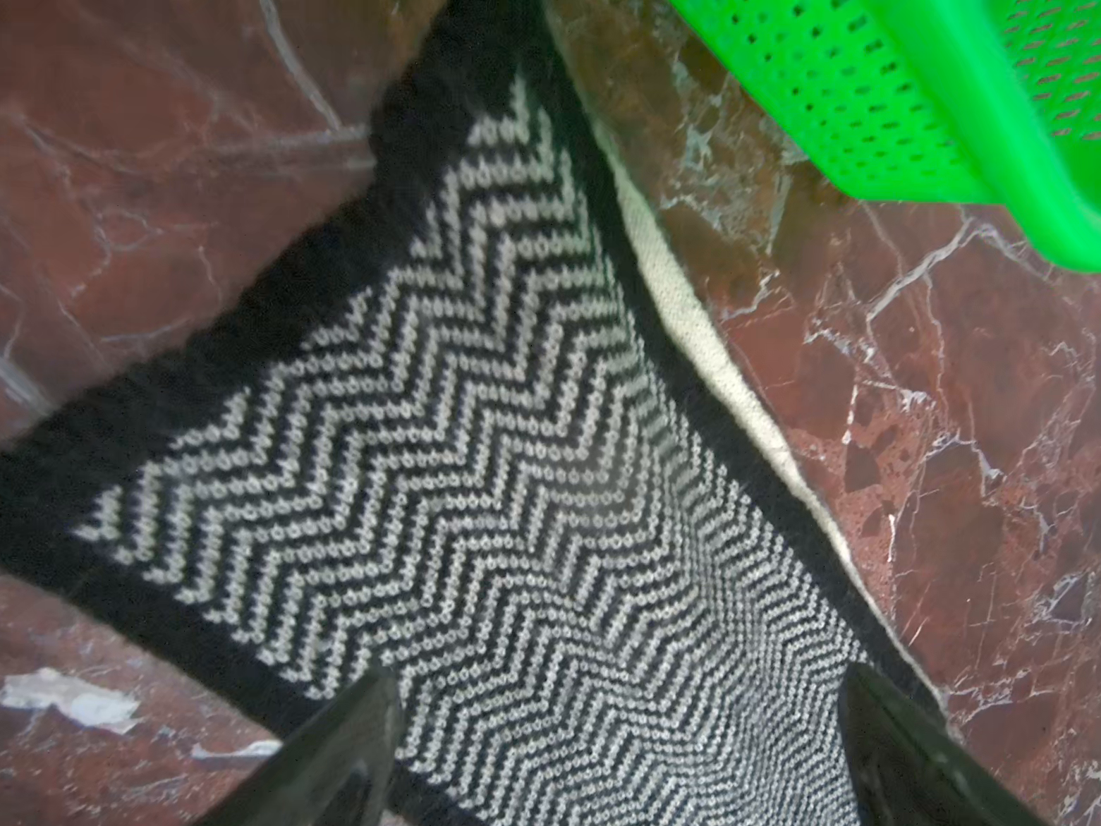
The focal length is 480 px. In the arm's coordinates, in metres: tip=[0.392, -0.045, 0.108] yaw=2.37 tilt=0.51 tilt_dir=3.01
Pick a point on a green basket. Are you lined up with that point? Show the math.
Green basket: pixel (1065, 110)
Spot straight below the gripper: (523, 530)
Offset right in the image ≈ 0.196 m
Offset up in the image ≈ 0.140 m
Image right, in the arm's axes = (cos(yaw), sin(yaw)) = (cos(2.37), sin(2.37)) = (-0.717, 0.697)
Image up, in the arm's axes = (-sin(yaw), cos(yaw)) = (-0.697, -0.717)
Move = offset right · image right + offset up · image up = 0.196 · (-0.717, 0.697) + 0.140 · (-0.697, -0.717) = (-0.238, 0.036) m
Goal = tip + move = (0.392, -0.045) + (-0.238, 0.036) = (0.154, -0.009) m
Length of the move = √((-0.238)² + 0.036²) = 0.241 m
Lined up (within 0.02 m)? 0.241 ≥ 0.02, so no
